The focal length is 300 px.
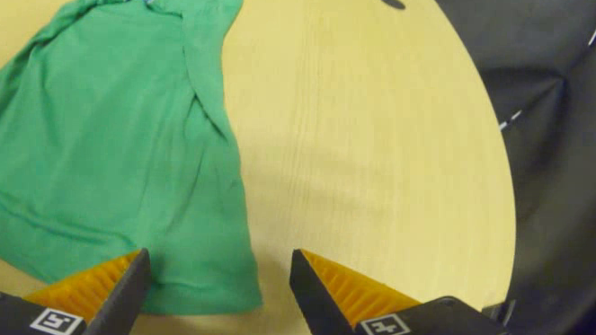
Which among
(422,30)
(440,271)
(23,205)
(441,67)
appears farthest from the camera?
(422,30)

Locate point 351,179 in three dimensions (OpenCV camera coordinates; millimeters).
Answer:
(47, 12, 252)

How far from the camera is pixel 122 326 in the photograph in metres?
0.086

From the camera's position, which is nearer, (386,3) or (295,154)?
(295,154)

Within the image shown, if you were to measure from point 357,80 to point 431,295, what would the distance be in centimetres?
26.9

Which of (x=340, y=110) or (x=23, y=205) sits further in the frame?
(x=340, y=110)

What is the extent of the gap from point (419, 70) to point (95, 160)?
15.80 inches

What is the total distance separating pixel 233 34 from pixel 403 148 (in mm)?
242

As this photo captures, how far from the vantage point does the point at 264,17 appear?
33.3 centimetres

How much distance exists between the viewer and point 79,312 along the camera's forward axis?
0.069 meters

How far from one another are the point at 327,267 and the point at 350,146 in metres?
0.154

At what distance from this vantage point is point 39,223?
154 mm

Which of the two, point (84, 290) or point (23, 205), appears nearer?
point (84, 290)

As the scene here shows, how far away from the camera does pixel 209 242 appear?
7.69 inches

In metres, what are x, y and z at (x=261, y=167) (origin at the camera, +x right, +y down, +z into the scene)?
(-0.030, 0.000, 0.235)

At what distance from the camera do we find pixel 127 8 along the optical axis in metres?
0.283

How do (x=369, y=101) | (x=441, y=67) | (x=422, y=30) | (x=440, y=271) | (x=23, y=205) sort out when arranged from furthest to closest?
1. (x=422, y=30)
2. (x=441, y=67)
3. (x=369, y=101)
4. (x=440, y=271)
5. (x=23, y=205)

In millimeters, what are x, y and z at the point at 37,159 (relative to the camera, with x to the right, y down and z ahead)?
(-219, 1, 171)

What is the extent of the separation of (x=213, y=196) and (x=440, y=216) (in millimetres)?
215

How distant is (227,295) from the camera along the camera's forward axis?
0.182m

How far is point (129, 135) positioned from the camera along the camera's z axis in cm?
21.0

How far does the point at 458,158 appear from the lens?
0.981ft

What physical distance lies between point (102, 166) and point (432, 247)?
0.303 meters
